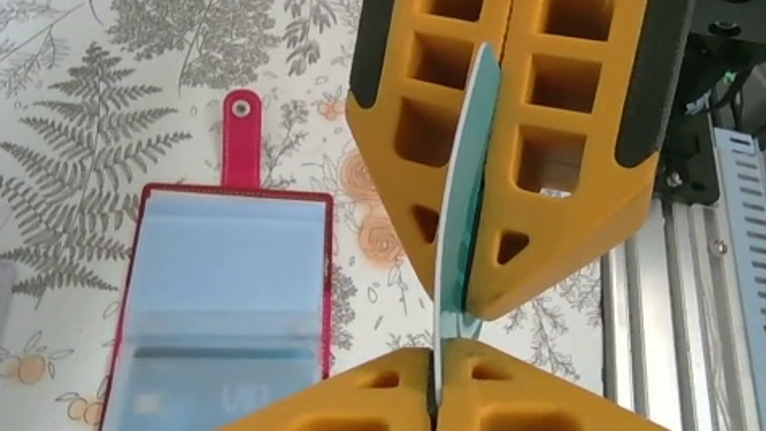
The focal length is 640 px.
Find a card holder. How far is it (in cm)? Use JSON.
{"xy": [228, 254], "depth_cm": 33.5}
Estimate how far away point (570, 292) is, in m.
0.38
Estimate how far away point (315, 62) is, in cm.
42.0
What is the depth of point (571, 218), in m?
0.10
